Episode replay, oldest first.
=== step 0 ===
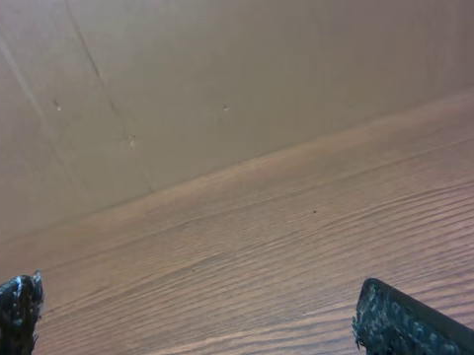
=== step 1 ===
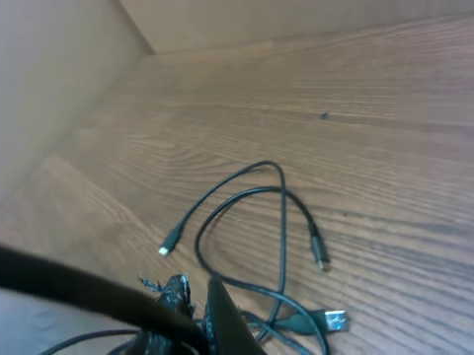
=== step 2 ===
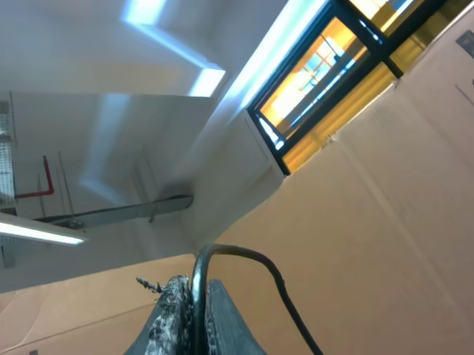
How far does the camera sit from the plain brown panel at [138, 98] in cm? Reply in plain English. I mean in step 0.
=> The depth is 57.2cm.
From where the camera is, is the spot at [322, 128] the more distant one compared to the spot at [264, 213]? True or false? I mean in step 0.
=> true
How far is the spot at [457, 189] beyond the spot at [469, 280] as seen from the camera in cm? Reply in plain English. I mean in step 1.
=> Roughly 3.9cm.
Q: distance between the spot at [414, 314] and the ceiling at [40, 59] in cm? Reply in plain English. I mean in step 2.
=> Looks like 245.8cm.
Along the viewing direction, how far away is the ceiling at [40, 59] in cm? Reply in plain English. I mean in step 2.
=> Maybe 205.8cm.
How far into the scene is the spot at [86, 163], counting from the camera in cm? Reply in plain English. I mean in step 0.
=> 61.3cm, roughly.
